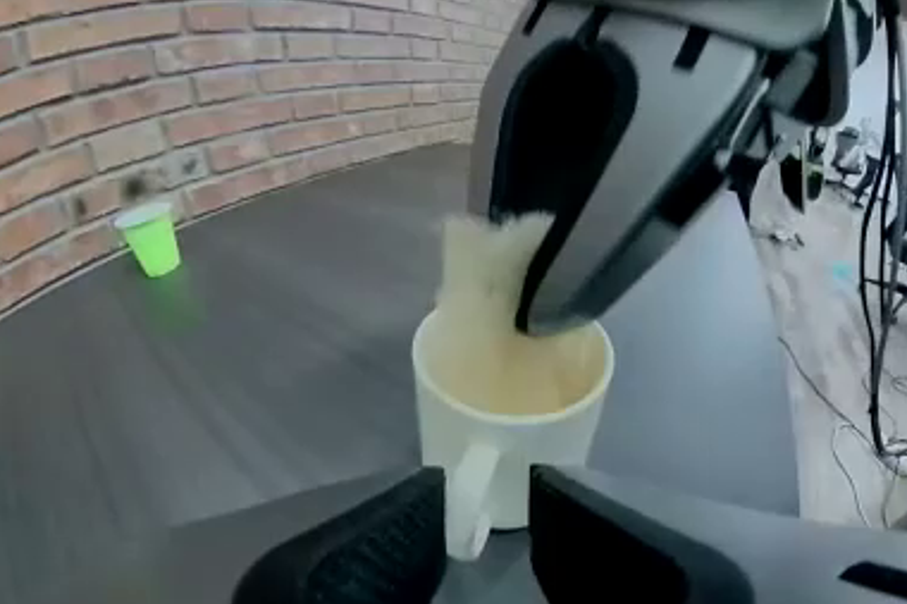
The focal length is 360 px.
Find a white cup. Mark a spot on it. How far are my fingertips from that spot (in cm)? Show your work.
Where the fingertips would meet: pixel (516, 466), depth ~ 11.0 cm
White cup: pixel (485, 452), depth ~ 12.9 cm
Forward = object depth - fingertip depth = 12.9 - 11.0 = 1.9 cm
Right of the fingertips ~ -1.0 cm
Down from the fingertips ~ 0.3 cm
Distance = sqrt(forward**2 + right**2 + down**2) = sqrt(1.9**2 + (-1.0)**2 + 0.3**2) = 2.2 cm
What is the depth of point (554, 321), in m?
0.120
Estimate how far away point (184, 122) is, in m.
0.464
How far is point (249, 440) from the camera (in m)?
0.207
